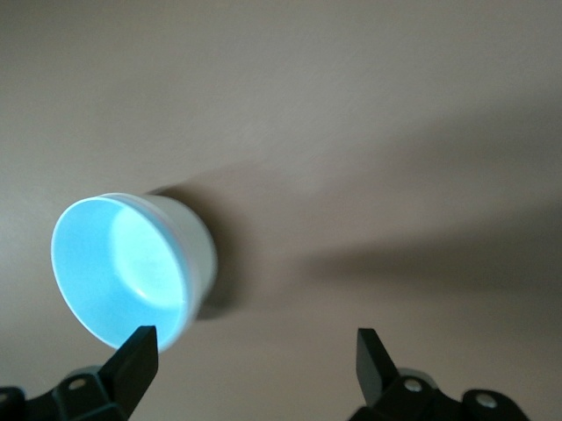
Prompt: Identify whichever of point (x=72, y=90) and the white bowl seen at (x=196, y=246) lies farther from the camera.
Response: Point (x=72, y=90), it's more distant.

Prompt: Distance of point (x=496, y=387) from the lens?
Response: Around 22.4 cm.

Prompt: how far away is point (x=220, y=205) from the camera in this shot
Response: 26.5 cm, roughly.

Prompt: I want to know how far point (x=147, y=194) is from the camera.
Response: Roughly 28.6 cm.

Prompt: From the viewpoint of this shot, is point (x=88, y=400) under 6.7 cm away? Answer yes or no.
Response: no

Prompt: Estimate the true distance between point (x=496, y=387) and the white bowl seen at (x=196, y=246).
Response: Estimated: 22.5 cm.

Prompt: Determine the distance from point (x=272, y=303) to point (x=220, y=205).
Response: I get 8.7 cm.

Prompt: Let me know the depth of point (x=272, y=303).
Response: The depth is 26.9 cm.

